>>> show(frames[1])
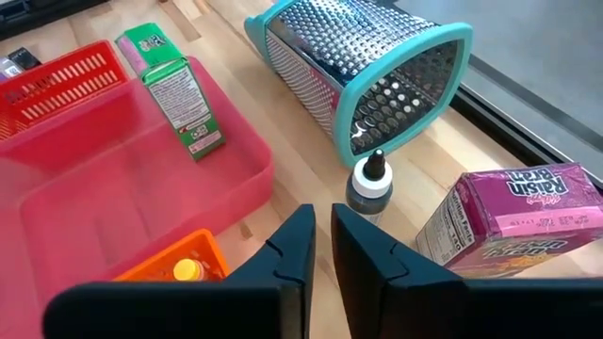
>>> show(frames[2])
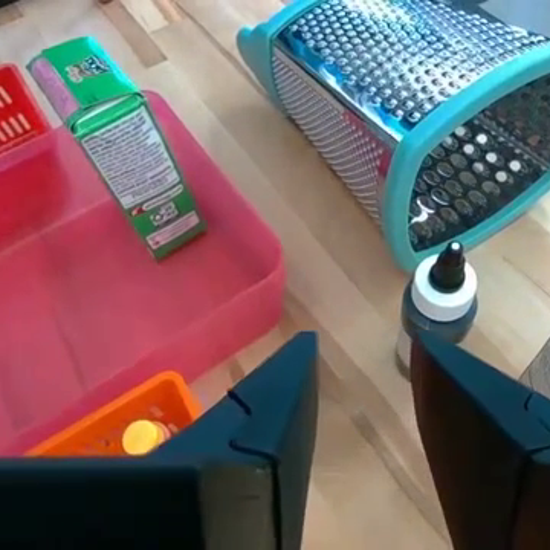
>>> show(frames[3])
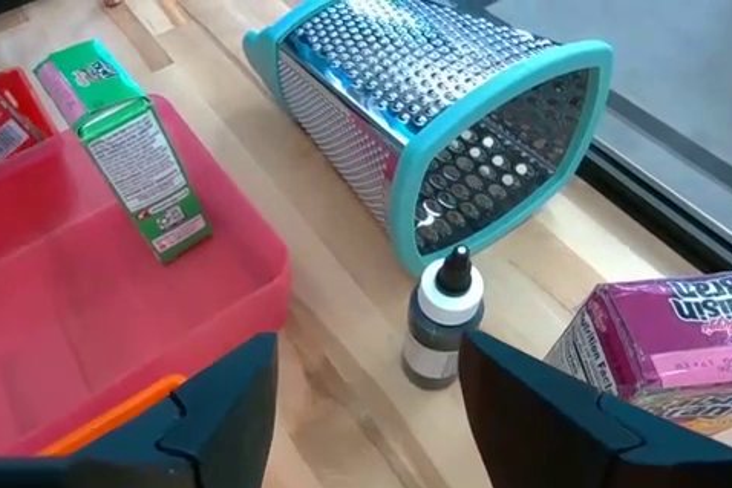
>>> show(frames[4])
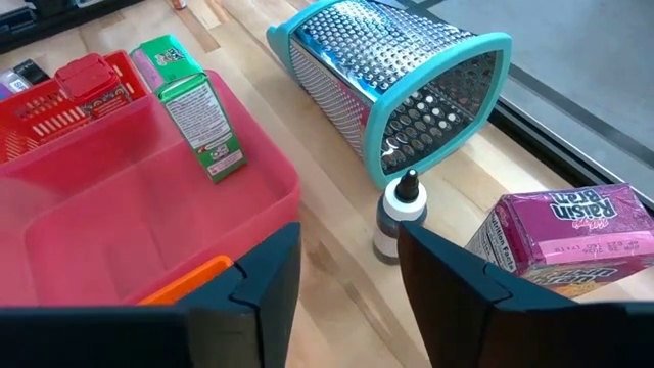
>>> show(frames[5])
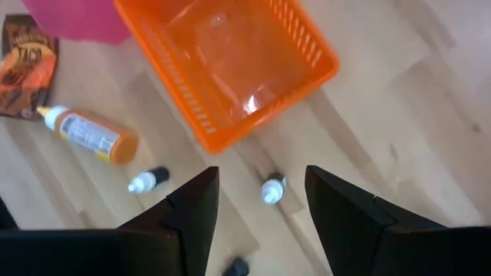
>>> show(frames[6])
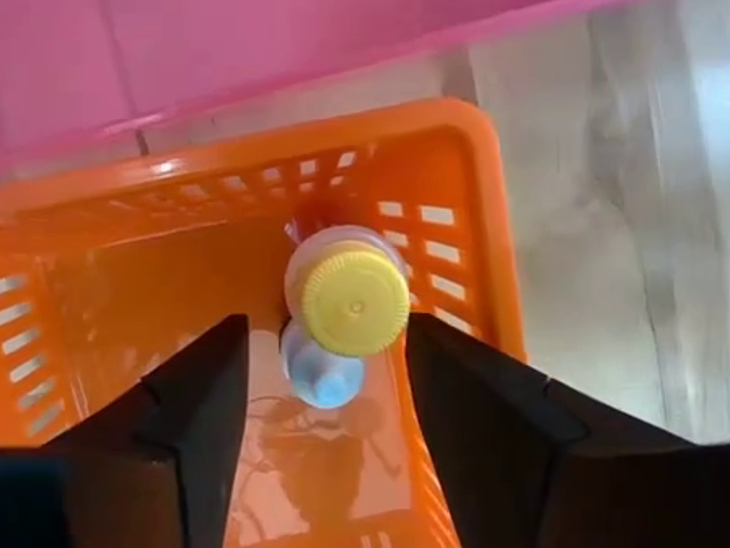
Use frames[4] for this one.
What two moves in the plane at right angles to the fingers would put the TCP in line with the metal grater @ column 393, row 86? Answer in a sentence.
Shift it 3.9 centimeters to the right and 3.6 centimeters up.
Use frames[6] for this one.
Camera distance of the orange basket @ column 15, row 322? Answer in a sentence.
I'd estimate 12.9 centimeters.
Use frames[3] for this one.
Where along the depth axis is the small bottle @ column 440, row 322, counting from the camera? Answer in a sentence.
I'd say 22.0 centimeters.
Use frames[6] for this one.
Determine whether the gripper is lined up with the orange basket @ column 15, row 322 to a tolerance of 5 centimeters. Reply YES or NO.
NO
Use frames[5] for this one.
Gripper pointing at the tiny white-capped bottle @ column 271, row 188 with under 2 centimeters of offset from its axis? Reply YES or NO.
NO
